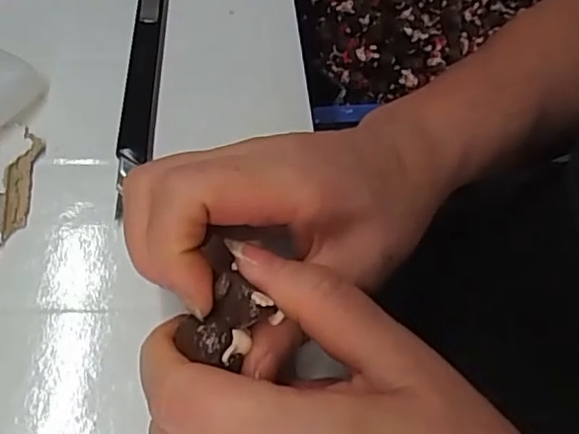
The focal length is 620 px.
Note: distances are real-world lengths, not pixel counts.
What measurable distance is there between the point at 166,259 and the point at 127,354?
70mm

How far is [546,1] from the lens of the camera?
13.99 inches

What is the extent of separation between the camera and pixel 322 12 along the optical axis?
77.9cm

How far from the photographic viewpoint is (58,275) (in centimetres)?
25.3

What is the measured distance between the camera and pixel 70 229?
263 millimetres

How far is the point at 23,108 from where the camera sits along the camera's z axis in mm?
279

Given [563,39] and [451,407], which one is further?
[563,39]

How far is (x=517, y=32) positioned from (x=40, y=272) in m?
0.271

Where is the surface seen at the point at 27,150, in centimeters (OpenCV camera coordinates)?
(-12.3, -3.1, 27.3)

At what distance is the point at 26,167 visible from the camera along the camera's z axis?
26.9 cm

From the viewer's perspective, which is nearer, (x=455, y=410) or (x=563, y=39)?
(x=455, y=410)

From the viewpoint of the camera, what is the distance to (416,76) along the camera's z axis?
742mm

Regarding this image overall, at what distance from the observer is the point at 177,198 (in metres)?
0.188

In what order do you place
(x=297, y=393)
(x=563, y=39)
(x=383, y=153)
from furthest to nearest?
(x=563, y=39) > (x=383, y=153) > (x=297, y=393)

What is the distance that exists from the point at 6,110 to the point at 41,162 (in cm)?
3.1

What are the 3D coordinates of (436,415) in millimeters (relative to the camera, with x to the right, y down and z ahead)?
(38, 53, 188)

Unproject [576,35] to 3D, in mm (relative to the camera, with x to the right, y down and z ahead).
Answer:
(144, -95, 333)

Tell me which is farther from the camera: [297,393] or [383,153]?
[383,153]

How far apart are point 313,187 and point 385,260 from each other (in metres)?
0.043

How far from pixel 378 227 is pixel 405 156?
0.033 metres

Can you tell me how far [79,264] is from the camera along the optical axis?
0.842ft

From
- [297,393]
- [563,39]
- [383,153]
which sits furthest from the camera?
[563,39]

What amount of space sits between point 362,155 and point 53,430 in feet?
0.493
